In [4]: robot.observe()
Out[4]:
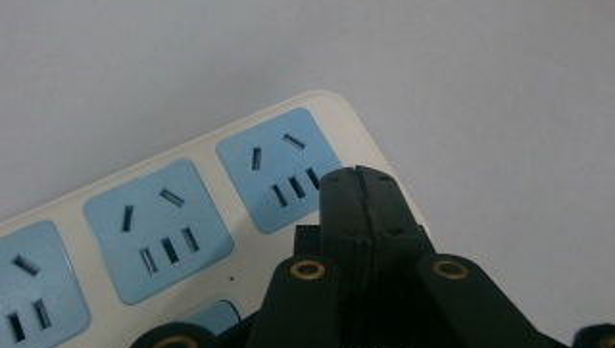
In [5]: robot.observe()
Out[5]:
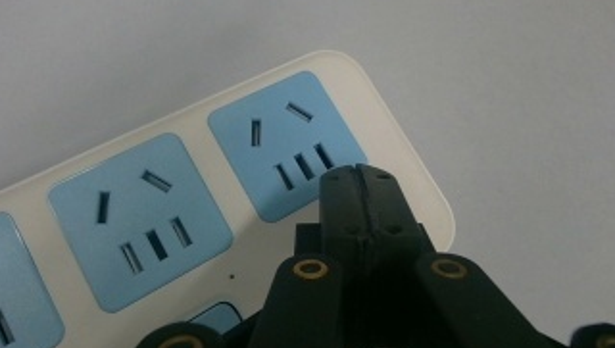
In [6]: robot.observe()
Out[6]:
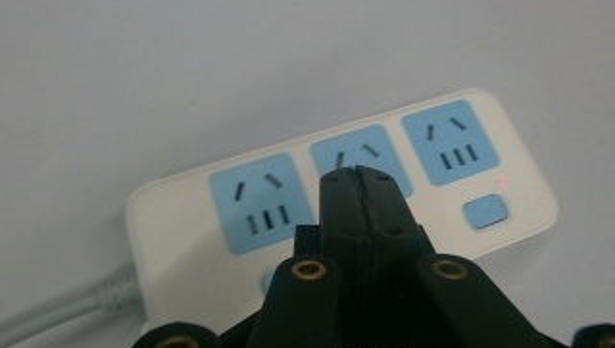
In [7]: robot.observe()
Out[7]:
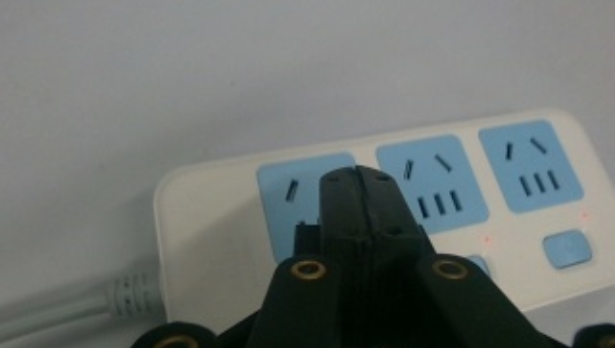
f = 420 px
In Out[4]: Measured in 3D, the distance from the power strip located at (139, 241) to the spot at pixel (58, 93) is 85 millimeters.
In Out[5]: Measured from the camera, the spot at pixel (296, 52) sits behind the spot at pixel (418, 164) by 35 millimeters.
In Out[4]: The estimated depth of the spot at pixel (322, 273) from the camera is 65 millimeters.
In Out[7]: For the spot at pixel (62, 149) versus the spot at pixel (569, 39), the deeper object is the spot at pixel (569, 39).
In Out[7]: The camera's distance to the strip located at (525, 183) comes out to 152 millimeters.
